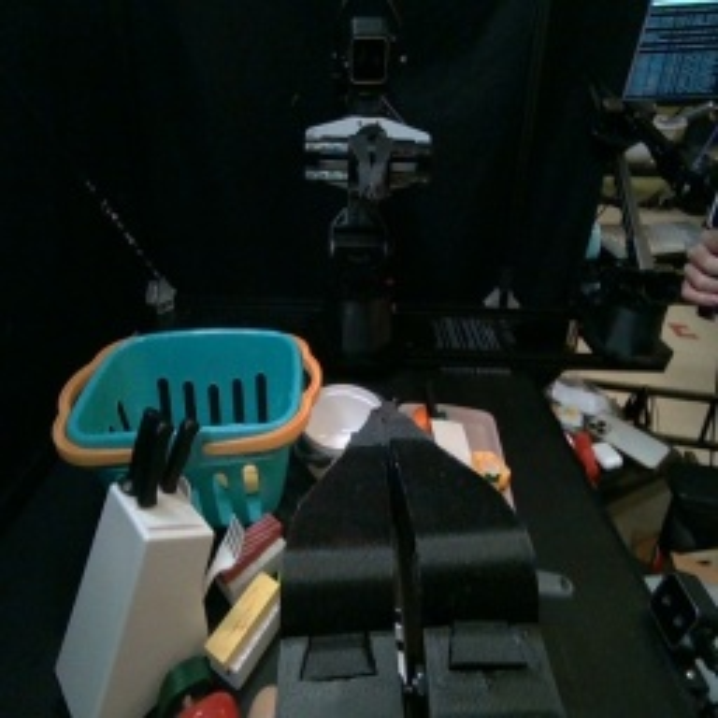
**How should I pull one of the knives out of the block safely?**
Hold the block steady, grip the knife by its black handle and draw it straight out, keeping fingers away from the blade.

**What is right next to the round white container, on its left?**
A teal basket with an orange handle is just to its left.

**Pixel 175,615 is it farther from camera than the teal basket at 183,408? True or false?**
False

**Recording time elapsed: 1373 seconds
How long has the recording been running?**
1373 seconds

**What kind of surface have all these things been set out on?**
They are set out on a black tabletop or covering.

